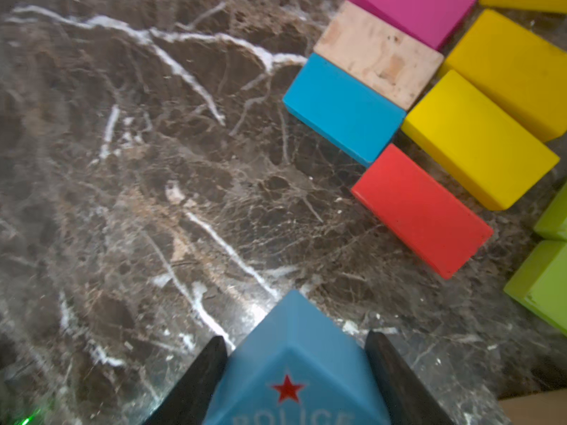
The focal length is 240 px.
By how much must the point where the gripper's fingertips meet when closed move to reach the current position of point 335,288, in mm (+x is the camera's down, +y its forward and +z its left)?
(-9, 41, -24)

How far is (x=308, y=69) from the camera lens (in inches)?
5.09

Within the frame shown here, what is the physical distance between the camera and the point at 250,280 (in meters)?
0.151

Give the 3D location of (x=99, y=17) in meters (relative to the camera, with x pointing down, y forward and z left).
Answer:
(-0.139, 0.191, 0.141)

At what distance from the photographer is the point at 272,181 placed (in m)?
0.148

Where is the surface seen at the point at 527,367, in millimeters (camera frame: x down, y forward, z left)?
(70, 109, -119)

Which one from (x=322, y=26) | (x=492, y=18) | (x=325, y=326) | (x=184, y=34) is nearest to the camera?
(x=325, y=326)

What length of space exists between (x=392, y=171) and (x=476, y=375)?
0.347 feet

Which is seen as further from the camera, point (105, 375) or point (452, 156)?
point (105, 375)

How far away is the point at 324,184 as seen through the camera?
139mm

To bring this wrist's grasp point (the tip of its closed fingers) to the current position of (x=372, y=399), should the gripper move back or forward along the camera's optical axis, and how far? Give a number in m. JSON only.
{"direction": "back", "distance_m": 0.027}

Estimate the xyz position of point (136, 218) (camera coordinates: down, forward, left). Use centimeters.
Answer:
(0.4, 17.6, 10.4)

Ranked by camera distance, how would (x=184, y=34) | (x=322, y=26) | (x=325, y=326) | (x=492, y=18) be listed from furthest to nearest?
(x=184, y=34)
(x=322, y=26)
(x=492, y=18)
(x=325, y=326)

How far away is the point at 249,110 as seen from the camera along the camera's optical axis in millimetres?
154

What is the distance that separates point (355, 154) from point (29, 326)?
27.9 cm

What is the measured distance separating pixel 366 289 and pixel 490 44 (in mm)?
127

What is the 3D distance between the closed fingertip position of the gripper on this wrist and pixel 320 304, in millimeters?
46

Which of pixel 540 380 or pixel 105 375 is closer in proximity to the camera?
pixel 540 380

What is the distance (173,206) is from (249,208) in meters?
0.056

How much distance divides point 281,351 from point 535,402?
0.131 metres

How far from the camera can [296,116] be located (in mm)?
140

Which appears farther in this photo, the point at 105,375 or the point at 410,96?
the point at 105,375

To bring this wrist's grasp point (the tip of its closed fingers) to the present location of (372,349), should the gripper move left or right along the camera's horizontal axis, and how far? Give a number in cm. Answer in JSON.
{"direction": "right", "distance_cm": 2.6}

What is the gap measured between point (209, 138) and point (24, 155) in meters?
0.173

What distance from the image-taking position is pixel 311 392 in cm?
6.4

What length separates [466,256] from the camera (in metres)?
0.105

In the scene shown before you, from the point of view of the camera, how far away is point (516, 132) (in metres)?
0.101
